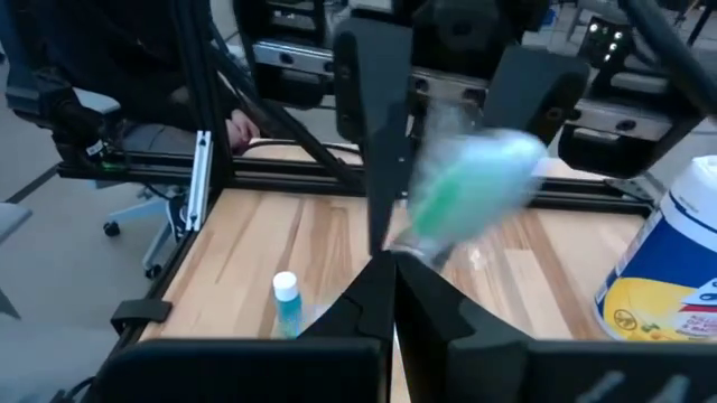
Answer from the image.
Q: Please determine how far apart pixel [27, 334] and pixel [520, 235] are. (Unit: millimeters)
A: Around 840 mm
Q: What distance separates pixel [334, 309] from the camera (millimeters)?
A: Around 69 mm
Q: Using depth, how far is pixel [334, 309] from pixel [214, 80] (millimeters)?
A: Around 529 mm
